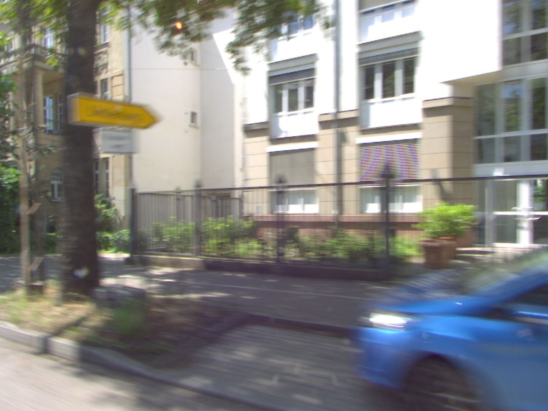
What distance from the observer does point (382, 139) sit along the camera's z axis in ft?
45.2

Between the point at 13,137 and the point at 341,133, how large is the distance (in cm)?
1572

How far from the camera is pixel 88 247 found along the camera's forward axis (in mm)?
6054

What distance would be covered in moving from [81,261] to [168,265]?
4.66 metres

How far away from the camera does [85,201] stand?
5.94 meters

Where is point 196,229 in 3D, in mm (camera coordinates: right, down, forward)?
(-2031, 604, 10341)

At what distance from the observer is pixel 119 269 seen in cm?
1040

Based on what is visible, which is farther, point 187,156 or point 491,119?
point 187,156

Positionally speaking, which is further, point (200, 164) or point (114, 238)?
point (200, 164)

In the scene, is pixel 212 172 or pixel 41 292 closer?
pixel 41 292

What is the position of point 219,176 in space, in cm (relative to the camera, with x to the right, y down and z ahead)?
(-338, -176, 2475)

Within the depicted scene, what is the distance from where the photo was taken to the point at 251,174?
54.0 ft

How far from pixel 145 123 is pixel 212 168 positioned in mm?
19285

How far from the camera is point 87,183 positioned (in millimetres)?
6114

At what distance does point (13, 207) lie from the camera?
15.2 metres

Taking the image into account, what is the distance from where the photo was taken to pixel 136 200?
11.5 metres

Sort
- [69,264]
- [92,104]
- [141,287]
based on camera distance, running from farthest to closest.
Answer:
[141,287] → [69,264] → [92,104]

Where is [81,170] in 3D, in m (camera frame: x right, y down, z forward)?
(-2.95, -0.52, 6.09)

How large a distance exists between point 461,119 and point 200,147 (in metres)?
16.7

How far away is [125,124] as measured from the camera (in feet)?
18.3

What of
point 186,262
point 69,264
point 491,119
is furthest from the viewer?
point 491,119

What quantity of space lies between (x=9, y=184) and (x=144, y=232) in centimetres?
728

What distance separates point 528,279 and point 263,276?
6.20 meters
